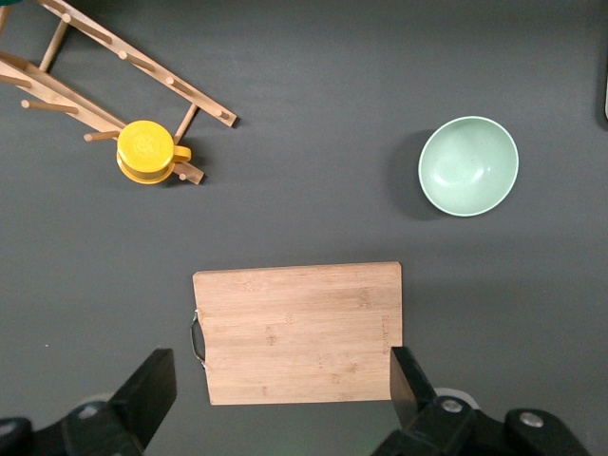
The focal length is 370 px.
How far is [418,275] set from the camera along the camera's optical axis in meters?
0.586

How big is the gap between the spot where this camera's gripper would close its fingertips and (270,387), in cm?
50.2

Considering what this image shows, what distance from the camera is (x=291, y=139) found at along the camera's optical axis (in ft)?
1.815

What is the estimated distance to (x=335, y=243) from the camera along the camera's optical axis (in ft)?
1.907

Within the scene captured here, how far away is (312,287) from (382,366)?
0.587ft

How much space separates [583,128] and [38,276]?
0.888m

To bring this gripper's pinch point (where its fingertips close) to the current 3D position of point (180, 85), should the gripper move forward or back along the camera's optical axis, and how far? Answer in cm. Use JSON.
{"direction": "forward", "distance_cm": 30.5}

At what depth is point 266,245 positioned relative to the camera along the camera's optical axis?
587 millimetres

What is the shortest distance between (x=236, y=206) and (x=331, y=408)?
0.384 meters

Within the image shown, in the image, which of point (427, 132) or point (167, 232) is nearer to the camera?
point (427, 132)

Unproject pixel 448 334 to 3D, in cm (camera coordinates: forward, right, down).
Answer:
(60.3, 23.3, 16.9)

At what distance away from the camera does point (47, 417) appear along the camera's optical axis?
0.664 metres

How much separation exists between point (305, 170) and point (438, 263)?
0.837ft

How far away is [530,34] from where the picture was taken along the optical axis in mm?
513

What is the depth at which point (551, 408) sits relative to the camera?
2.037ft

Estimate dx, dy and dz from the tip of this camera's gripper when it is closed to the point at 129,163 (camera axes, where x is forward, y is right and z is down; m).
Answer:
(0.288, -0.209, -0.147)

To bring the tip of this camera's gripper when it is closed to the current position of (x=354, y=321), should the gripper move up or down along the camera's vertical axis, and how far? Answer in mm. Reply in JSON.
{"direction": "down", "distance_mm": 82}

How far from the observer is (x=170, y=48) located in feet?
1.756

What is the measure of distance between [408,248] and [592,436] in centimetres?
46.4

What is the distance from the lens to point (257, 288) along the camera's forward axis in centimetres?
58.8

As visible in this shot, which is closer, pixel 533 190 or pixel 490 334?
pixel 533 190

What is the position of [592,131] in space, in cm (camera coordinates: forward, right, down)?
(53.4, 41.8, -14.7)

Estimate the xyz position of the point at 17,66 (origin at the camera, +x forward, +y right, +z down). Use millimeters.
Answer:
(520, -411, -236)

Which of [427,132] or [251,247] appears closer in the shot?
[427,132]

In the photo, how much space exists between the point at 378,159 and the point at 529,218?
0.821 feet
